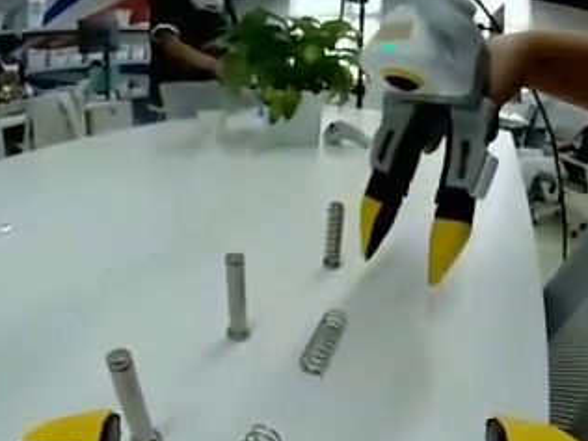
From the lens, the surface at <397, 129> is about 281 mm away.
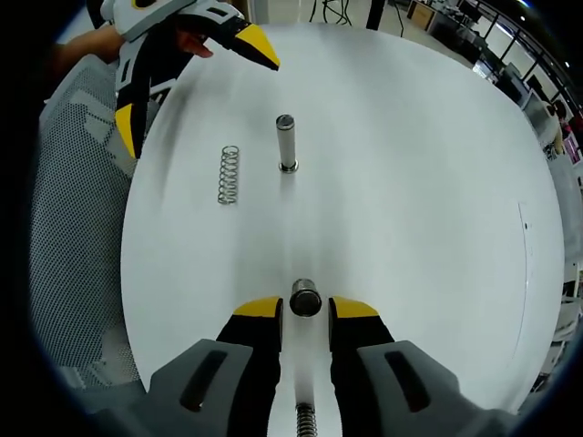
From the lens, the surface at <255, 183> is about 160 mm away.
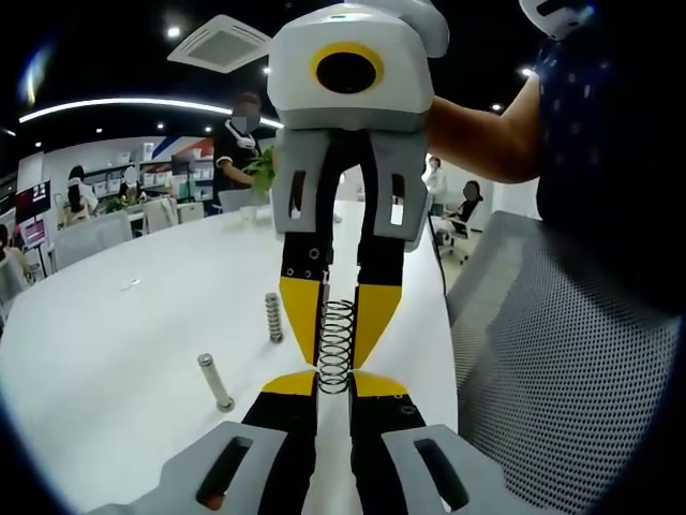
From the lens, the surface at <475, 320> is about 262 mm away.
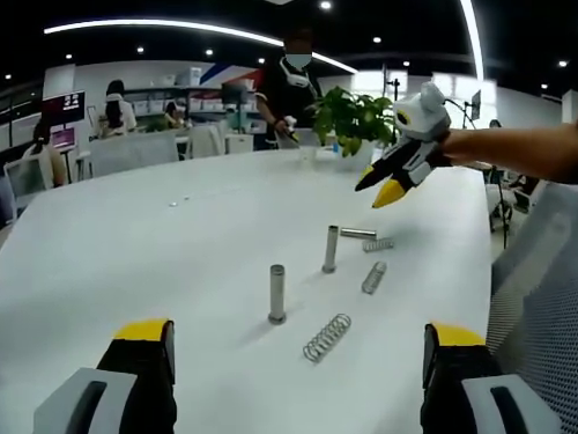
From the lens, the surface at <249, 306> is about 231 mm away.
